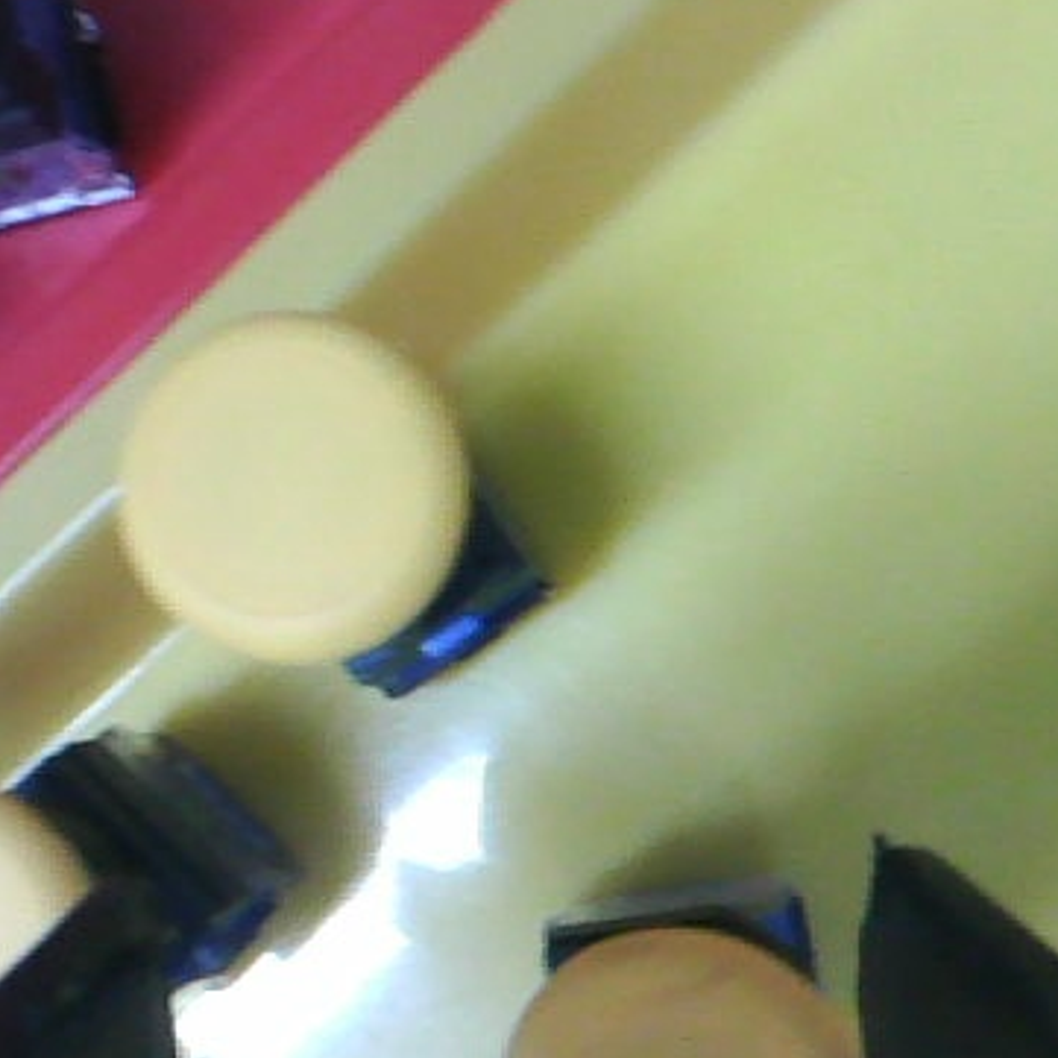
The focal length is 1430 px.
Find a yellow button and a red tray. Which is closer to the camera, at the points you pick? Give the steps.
Yellow button: pixel (291, 470), depth: about 15.3 cm
Red tray: pixel (265, 30), depth: about 23.6 cm
Compare the depths: 15.3 < 23.6
Closer to the camera: yellow button
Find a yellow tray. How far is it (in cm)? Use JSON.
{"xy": [930, 309], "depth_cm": 21.6}
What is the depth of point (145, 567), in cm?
15.6
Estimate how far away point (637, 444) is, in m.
0.222
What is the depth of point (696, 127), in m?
0.222
